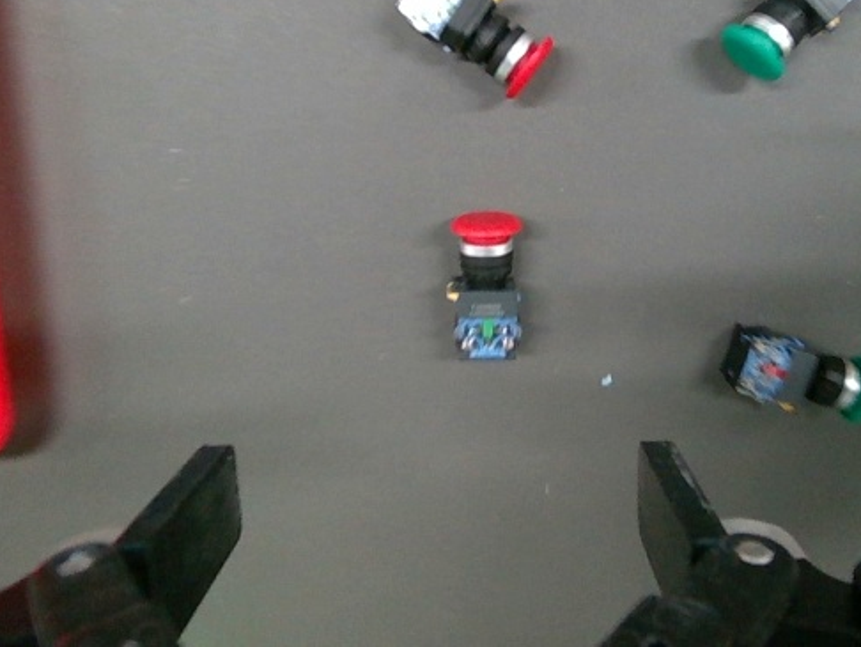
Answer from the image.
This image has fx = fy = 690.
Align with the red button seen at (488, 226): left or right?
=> Right.
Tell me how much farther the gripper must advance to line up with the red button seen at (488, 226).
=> About 0.213 m.
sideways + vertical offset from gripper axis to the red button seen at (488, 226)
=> 0.012 m to the right, then 0.045 m up.
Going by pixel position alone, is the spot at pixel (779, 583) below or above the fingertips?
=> Below.
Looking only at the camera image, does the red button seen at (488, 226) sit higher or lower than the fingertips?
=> Higher.
